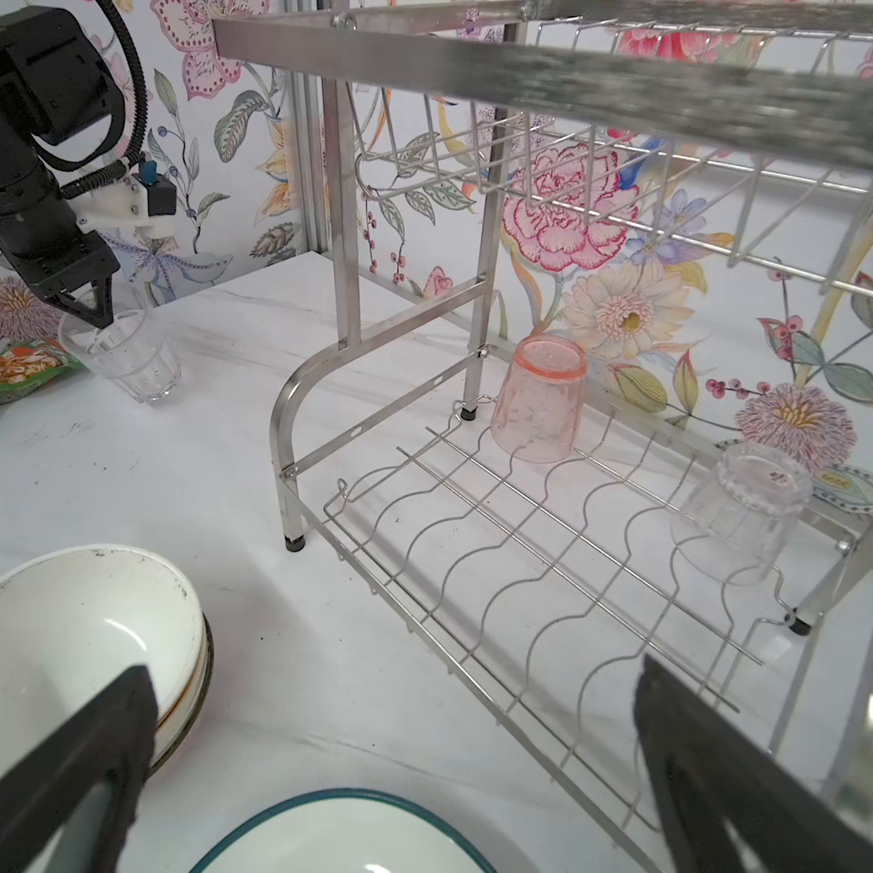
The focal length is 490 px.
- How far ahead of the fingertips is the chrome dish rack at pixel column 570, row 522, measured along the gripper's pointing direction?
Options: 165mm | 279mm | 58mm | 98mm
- 279mm
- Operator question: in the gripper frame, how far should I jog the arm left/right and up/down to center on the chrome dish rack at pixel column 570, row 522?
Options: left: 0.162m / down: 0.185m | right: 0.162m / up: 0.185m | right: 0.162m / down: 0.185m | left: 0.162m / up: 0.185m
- right: 0.162m / down: 0.185m
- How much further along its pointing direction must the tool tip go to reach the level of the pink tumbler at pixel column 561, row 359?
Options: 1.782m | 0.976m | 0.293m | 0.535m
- 0.293m
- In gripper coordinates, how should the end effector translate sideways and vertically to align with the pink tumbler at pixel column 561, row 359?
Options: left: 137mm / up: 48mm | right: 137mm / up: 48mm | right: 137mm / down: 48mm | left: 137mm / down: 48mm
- right: 137mm / down: 48mm
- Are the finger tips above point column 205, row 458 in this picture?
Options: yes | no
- no
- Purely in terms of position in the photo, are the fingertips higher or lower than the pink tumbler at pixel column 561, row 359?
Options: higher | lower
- lower
